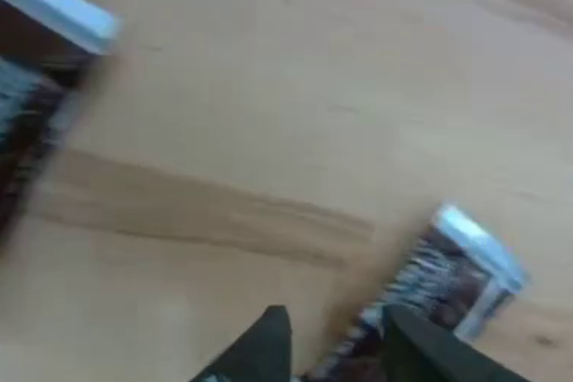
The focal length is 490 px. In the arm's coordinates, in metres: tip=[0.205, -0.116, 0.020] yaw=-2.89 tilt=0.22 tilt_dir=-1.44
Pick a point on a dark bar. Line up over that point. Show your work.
Dark bar: pixel (449, 287)
Where the gripper would land: (334, 296)
Gap right in the picture ≈ 0.033 m
Gap up in the picture ≈ 0.003 m
Picture right, in the arm's axes = (cos(yaw), sin(yaw)) = (cos(-2.89), sin(-2.89)) = (-0.969, -0.249)
Picture up, in the arm's axes = (-sin(yaw), cos(yaw)) = (0.249, -0.969)
Move = gap right · picture right + gap up · picture up = 0.033 · (-0.969, -0.249) + 0.003 · (0.249, -0.969) = (-0.031, -0.011) m
New position = tip + move = (0.205, -0.116) + (-0.031, -0.011) = (0.174, -0.127) m
Distance to move = √((-0.031)² + (-0.011)²) = 0.033 m
Lined up already (within 0.02 m)? 0.033 ≥ 0.02, so no
